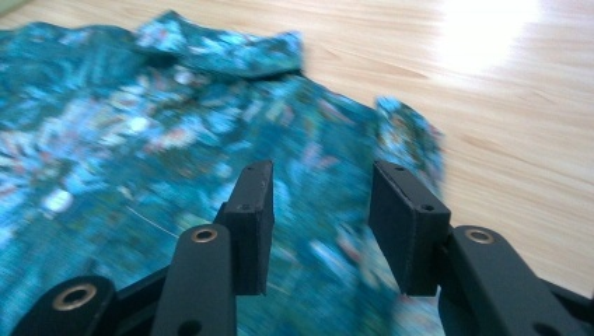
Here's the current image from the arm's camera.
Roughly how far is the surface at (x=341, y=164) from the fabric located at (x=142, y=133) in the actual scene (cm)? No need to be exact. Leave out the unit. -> 14
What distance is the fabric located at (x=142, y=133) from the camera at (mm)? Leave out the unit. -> 210
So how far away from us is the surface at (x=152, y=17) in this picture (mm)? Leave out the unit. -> 314
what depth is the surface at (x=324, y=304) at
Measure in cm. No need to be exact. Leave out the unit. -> 14
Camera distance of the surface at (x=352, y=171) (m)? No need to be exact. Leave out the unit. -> 0.18
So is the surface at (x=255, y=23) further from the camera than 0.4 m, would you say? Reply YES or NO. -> NO
